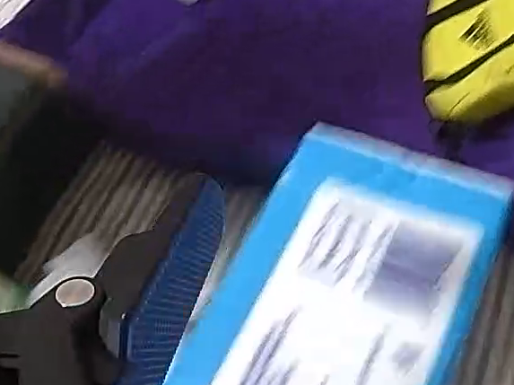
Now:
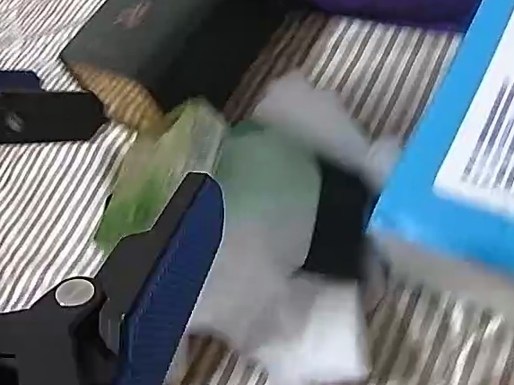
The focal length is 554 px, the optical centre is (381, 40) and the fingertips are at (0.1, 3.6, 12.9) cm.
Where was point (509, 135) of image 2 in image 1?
out of view
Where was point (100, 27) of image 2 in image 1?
out of view
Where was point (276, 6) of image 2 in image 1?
[86, 134]
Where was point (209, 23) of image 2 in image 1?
[3, 168]
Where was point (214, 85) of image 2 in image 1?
[9, 240]
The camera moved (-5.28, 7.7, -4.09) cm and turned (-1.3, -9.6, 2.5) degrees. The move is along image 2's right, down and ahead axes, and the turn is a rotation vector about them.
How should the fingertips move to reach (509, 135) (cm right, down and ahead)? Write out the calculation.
Match in image 1: out of view, so can't triangulate
Estimated depth ≈ 19.7 cm
Right of the camera ≈ 4.7 cm
Down from the camera ≈ 3.5 cm
From the fingertips = (right, down, depth) - fingertips = (4.7, 3.5, 19.7) - (0.1, 3.6, 12.9) = (4.6, -0.1, 6.8) cm
Between the fingers? no
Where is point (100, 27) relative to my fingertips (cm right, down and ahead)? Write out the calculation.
Match in image 1: out of view, so can't triangulate
Estimated depth ≈ 28.3 cm
Right of the camera ≈ -15.8 cm
Down from the camera ≈ -0.7 cm
From the fingertips = (right, down, depth) - fingertips = (-15.8, -0.7, 28.3) - (0.1, 3.6, 12.9) = (-15.9, -4.3, 15.4) cm
Between the fingers? no
